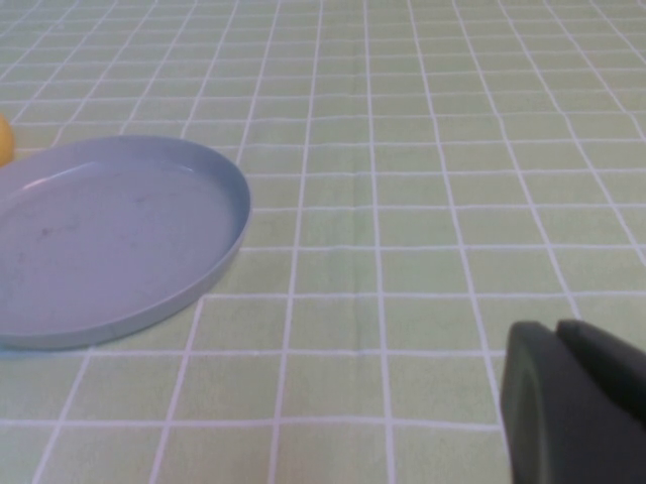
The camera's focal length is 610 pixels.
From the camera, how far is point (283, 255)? 36.0 cm
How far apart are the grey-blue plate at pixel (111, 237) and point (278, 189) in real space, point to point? 11.2 cm
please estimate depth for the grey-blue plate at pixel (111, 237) 37.4 cm
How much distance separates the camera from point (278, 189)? 41.6 cm
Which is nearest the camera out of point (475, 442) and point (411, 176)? point (475, 442)
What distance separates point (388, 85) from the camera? 53.7 cm
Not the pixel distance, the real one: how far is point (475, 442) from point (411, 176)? 21.1 cm
